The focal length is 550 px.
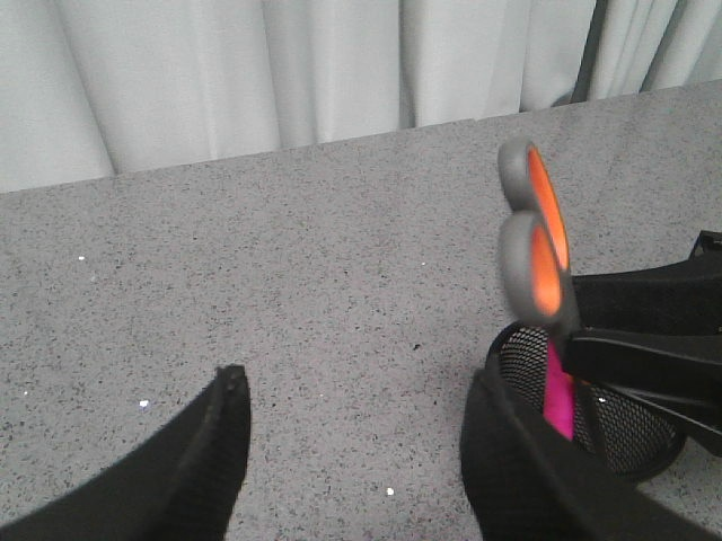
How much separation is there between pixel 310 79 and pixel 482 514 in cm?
48.9

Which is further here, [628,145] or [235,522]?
[628,145]

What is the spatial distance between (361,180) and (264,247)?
12.6 centimetres

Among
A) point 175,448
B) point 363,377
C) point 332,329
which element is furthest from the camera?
point 332,329

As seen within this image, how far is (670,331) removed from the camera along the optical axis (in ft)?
0.71

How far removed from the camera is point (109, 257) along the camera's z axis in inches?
17.11

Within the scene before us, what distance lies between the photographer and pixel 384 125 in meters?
0.60

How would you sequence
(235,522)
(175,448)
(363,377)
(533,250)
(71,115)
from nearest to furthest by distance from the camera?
1. (175,448)
2. (533,250)
3. (235,522)
4. (363,377)
5. (71,115)

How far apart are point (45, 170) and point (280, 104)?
215 millimetres

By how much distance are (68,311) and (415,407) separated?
9.84 inches

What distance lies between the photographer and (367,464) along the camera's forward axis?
0.32m

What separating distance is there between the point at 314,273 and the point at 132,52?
23.9 centimetres

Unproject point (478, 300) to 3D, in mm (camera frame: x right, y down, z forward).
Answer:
(89, 40, 424)

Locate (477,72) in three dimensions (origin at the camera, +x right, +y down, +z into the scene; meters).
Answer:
(0.122, -0.184, 0.587)

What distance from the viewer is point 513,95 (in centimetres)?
63.1

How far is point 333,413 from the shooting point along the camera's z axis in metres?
0.35

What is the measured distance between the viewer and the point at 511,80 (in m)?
0.61

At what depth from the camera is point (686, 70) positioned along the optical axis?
71.7 centimetres

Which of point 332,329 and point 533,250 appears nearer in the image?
point 533,250

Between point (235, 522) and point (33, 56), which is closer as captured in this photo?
point (235, 522)

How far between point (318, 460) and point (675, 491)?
0.21 m

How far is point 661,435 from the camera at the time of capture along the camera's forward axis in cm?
25.5

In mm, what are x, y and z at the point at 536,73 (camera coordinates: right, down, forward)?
(204, -204, 654)
